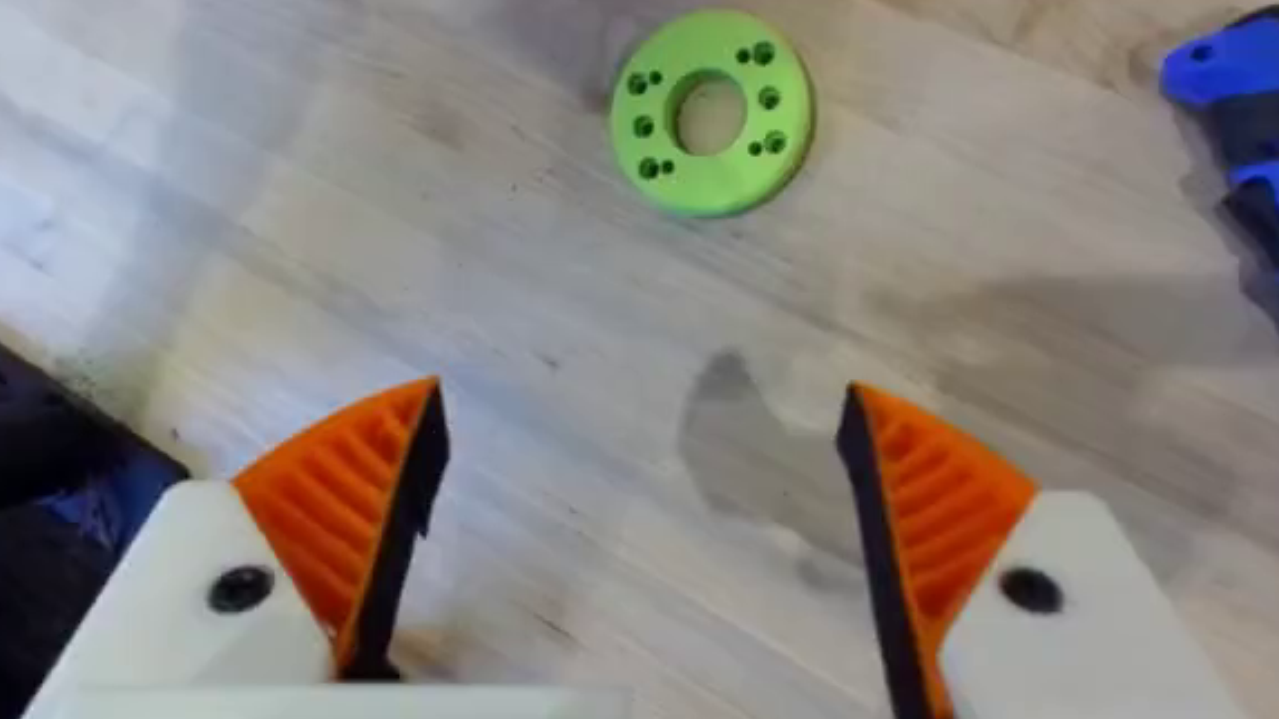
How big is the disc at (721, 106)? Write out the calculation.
Physical size ~ 8.7 cm
Edge pixels: (641, 188), (786, 42)
Apparent size = sqrt((786 - 641)**2 + (188 - 42)**2) = 206 px
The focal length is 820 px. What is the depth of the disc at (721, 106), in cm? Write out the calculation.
Distance from the camera = focal length * physical size / apparent size = 820 * 8.7 / 206 = 34.6 cm
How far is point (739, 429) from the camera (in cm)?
38.5
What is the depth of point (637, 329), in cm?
39.9
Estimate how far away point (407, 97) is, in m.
0.434
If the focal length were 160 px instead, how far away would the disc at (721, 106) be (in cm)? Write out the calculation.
Distance from the camera = focal length * physical size / apparent size = 160 * 8.7 / 206 = 6.8 cm
